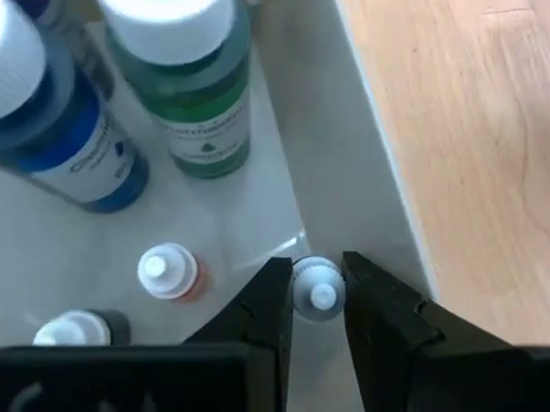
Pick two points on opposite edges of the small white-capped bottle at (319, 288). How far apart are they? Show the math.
Real size ~ 1.5 cm
Edge pixels: (319, 257), (319, 321)
Apparent size = 321 - 257 = 64 px
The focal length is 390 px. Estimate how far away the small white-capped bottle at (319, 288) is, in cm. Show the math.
Distance from the camera = focal length * real size / apparent size = 390 * 1.5 / 64 = 9.1 cm
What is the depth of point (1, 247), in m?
0.149
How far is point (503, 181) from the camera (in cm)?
17.9
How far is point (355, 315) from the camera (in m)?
0.088
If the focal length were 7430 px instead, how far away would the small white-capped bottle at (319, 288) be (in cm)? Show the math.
Distance from the camera = focal length * real size / apparent size = 7430 * 1.5 / 64 = 174.1 cm
